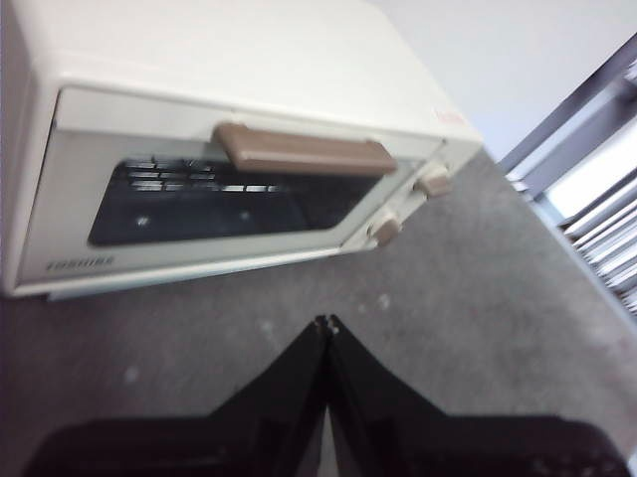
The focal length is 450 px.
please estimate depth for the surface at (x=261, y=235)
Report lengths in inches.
15.4

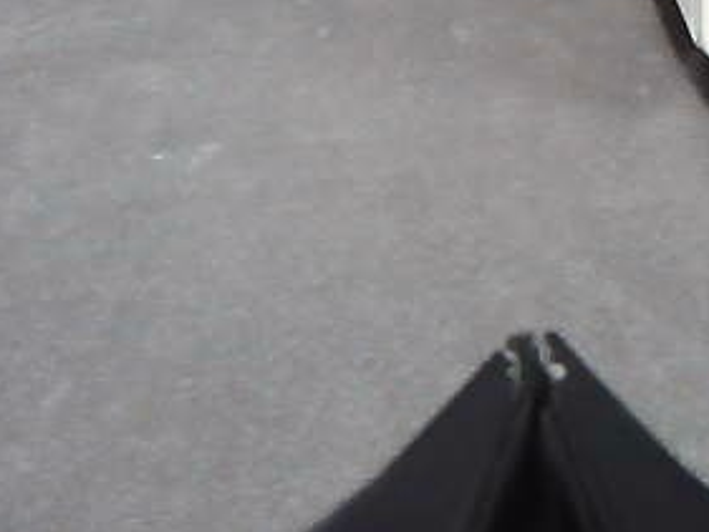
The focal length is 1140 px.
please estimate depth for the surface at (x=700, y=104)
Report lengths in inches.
15.1

